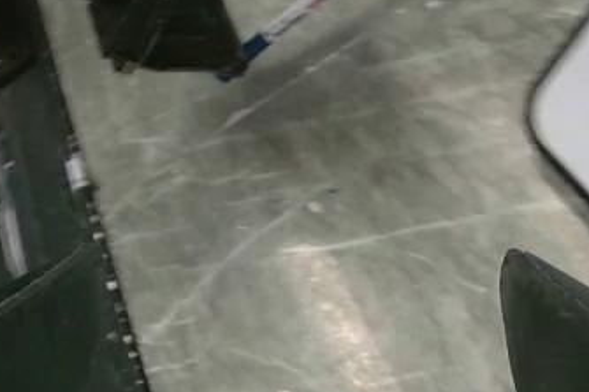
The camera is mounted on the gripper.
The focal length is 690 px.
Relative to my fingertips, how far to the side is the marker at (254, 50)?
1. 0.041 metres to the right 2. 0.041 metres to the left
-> 2.
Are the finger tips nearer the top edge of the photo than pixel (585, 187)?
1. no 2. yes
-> 1.
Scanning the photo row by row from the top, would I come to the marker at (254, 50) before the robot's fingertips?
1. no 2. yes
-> 2.
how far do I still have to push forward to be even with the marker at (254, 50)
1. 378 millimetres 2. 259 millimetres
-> 2.
